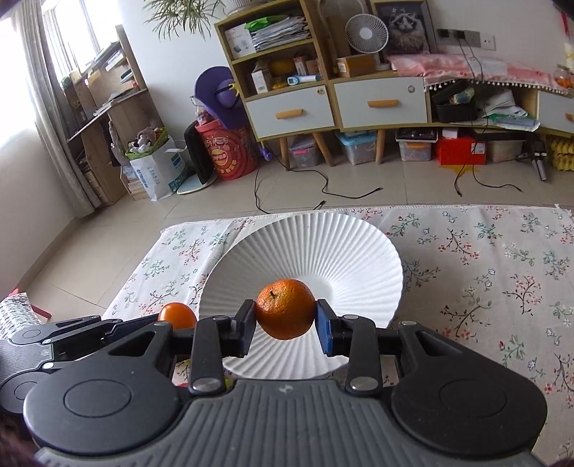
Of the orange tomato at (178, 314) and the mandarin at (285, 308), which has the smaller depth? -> mandarin
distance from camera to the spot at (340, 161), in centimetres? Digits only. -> 120
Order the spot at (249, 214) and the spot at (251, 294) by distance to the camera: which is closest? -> spot at (251, 294)
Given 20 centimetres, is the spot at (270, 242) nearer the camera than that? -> no
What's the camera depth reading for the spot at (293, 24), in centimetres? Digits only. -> 76
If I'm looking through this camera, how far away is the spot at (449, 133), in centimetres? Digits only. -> 89
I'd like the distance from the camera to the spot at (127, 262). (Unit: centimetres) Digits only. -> 115
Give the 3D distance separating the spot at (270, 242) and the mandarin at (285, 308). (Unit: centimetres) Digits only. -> 21
